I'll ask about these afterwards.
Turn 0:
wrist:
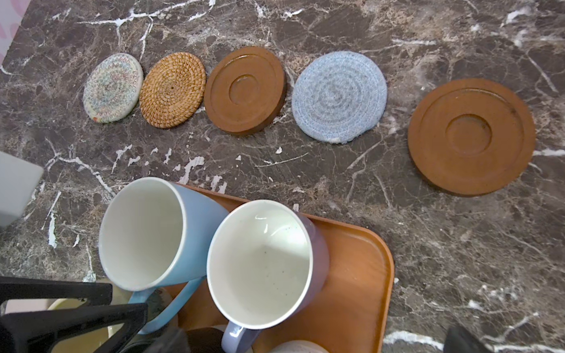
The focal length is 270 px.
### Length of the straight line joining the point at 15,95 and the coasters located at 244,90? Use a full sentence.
The real-world distance between the point at 15,95 and the coasters located at 244,90 is approximately 17.8 in.

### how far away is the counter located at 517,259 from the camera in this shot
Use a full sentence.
The range from the camera to the counter located at 517,259 is 8.4 in.

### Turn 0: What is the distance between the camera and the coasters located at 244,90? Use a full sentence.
In camera coordinates, the coasters located at 244,90 have a depth of 13.9 in.

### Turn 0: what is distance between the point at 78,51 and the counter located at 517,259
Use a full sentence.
The Euclidean distance from the point at 78,51 to the counter located at 517,259 measures 26.2 in.

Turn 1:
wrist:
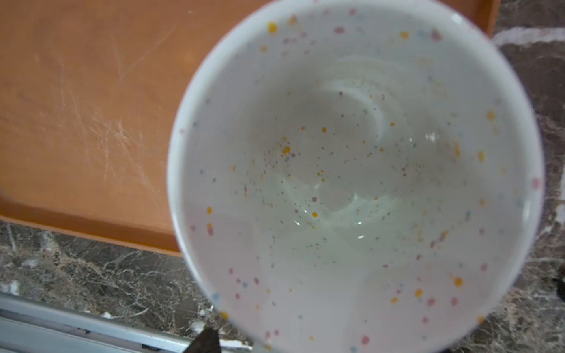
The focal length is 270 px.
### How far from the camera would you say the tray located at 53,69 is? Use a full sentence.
In camera coordinates, the tray located at 53,69 has a depth of 7.3 in.

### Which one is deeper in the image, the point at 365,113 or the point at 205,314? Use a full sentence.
Of the point at 205,314 and the point at 365,113, the one with the larger depth is the point at 205,314.

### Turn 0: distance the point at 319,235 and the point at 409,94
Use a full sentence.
The distance separating the point at 319,235 and the point at 409,94 is roughly 6.7 in.

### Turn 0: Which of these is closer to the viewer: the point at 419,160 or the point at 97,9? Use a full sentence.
Comparing the point at 419,160 with the point at 97,9, the nearer to the camera is the point at 419,160.

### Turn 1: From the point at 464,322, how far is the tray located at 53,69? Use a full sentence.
The vector from the point at 464,322 to the tray located at 53,69 has a length of 9.5 in.

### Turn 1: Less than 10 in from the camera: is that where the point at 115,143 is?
yep

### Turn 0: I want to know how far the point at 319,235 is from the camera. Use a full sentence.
From where the picture was taken, the point at 319,235 is about 10.0 in away.

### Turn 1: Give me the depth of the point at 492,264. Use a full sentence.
The point at 492,264 has a depth from the camera of 2.4 in.

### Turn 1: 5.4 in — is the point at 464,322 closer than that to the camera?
yep

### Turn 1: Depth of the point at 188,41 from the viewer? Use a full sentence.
The distance between the camera and the point at 188,41 comes out to 6.4 in.

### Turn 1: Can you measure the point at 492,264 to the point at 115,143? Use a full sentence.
The actual distance between the point at 492,264 and the point at 115,143 is close to 8.0 in.

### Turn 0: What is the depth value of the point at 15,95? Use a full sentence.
The point at 15,95 appears at a camera distance of 21.2 in.

